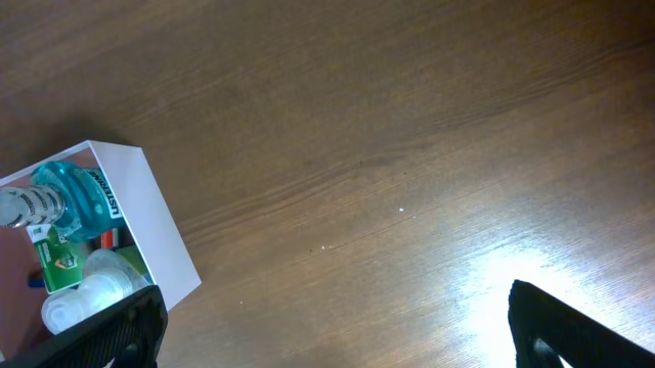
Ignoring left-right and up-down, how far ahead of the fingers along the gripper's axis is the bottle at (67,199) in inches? Around 7.1 in to go.
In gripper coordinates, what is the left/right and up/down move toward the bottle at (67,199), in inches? Go 8.8 in to the left and 2.4 in down.
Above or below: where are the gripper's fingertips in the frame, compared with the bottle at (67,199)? In the frame, the gripper's fingertips are below the bottle at (67,199).
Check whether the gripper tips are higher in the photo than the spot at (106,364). Yes.
